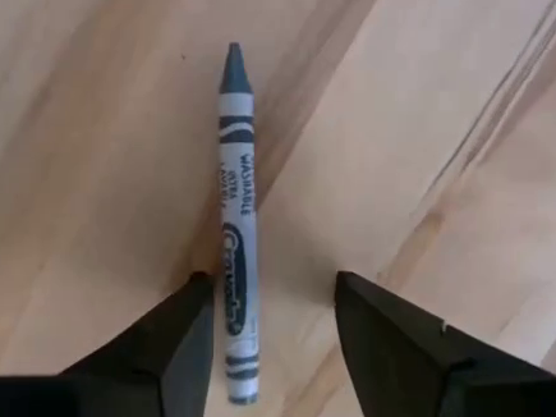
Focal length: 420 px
lateral correction for the grey crayon at (234, 219) (centimeters; count right as positive) = -1.3
gripper-frame up/down to the grey crayon at (234, 219) (centimeters; use signs: + is up) = 1.9
